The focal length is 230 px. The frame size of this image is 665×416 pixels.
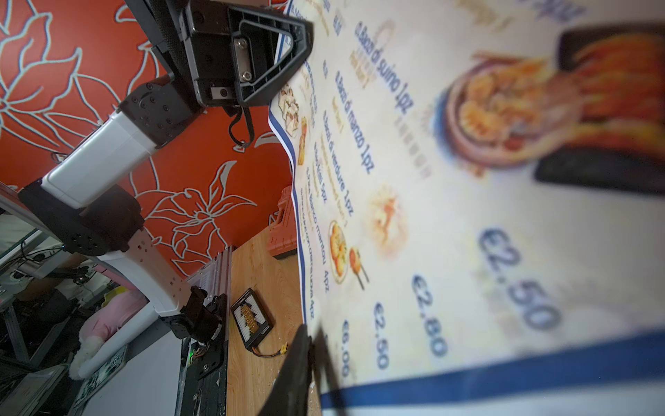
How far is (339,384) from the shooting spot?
6.7 cm

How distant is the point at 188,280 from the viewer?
851mm

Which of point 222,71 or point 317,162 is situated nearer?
point 317,162

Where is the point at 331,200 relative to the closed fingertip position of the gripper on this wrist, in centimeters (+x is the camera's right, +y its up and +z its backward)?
(0.2, 5.2, -0.5)

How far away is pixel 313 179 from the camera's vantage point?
13.3 centimetres

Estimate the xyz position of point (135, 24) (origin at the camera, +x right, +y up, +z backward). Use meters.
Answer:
(-0.446, 0.391, -0.546)

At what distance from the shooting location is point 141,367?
0.663 meters

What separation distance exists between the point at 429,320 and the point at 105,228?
0.475 meters

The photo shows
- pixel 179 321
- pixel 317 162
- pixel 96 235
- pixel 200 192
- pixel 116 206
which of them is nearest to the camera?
pixel 317 162

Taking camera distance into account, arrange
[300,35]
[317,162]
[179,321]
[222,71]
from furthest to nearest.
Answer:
1. [179,321]
2. [222,71]
3. [300,35]
4. [317,162]

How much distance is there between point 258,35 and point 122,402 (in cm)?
88.2

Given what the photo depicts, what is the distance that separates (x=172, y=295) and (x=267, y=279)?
23.3 cm

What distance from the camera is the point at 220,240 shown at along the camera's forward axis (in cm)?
85.6

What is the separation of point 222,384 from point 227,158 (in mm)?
562

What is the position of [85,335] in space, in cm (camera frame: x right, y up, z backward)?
(-79.3, -40.9, -76.6)

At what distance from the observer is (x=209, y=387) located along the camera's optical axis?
509 mm

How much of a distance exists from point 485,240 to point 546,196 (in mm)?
12

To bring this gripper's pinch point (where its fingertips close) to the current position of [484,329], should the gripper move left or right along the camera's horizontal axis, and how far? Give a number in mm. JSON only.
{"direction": "right", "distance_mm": 28}

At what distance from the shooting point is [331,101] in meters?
0.117

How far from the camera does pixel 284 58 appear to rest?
0.563 feet

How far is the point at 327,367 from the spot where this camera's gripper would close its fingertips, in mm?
26

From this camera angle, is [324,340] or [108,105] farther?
[108,105]

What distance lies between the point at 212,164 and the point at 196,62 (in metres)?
0.605

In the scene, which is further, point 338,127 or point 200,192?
point 200,192

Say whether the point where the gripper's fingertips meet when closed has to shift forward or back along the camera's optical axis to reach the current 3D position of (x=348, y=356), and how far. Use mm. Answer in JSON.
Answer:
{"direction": "back", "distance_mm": 26}

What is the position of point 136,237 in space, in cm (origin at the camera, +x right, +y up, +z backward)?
(-33.2, -5.7, -40.8)

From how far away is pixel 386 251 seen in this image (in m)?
0.062
